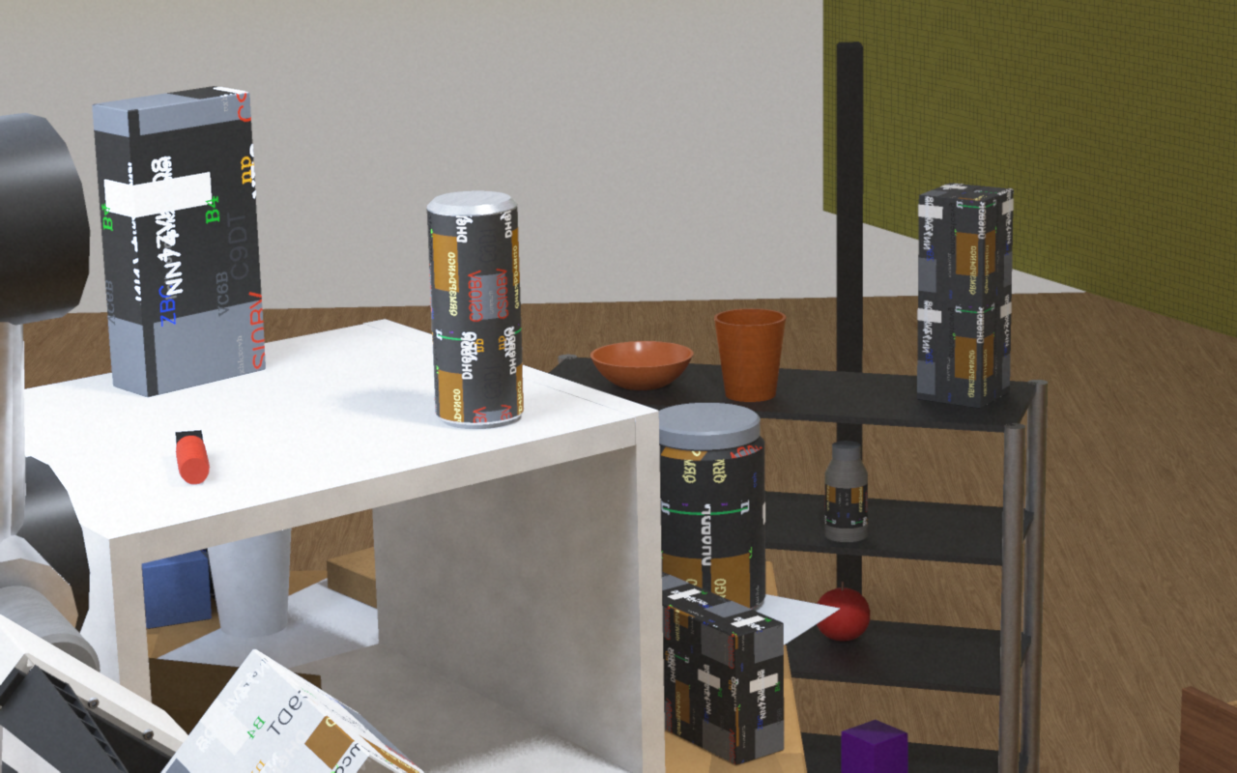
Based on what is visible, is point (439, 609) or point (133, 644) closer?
point (133, 644)

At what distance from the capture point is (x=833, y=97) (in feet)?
23.637

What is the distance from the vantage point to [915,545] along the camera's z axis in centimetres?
281.2

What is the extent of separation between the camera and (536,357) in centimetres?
587.5

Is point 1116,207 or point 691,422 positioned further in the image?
point 1116,207

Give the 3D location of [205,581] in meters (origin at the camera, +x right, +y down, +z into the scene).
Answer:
(-0.307, 0.145, 1.986)

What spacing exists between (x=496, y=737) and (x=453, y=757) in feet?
0.129

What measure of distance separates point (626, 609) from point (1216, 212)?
4.502 meters

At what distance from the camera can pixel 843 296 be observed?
13.606 ft

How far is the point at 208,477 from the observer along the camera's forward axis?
1.494 metres

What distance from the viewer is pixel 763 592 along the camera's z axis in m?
1.992

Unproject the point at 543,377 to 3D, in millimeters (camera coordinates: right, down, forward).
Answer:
(-47, -6, 1683)

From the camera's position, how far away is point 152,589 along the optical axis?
197.2 centimetres

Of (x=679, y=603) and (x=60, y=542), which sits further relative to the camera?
(x=679, y=603)

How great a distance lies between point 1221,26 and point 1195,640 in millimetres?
2083

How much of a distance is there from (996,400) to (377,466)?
55.64 inches

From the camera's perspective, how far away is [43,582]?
1262mm
